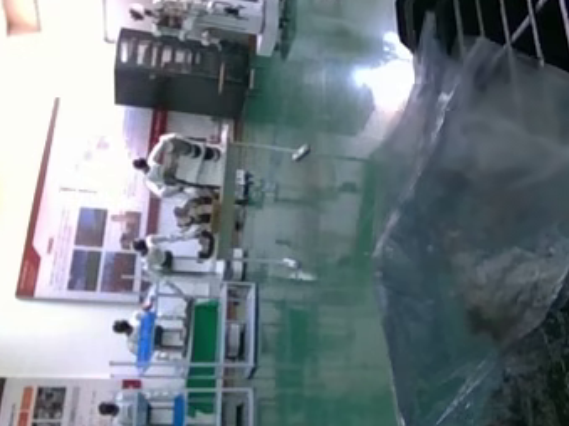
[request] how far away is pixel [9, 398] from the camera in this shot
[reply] It's 263.5 inches away.
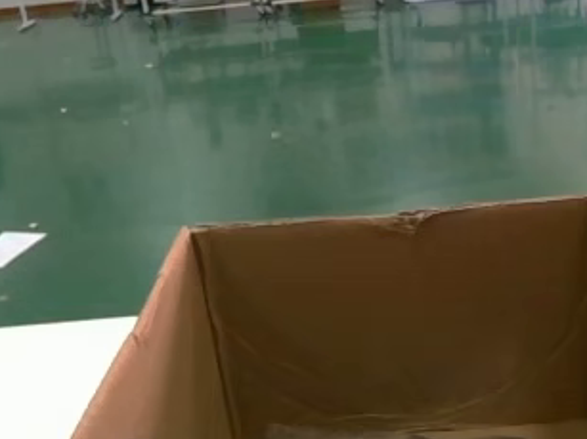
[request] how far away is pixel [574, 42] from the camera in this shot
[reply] It's 173.6 inches away.
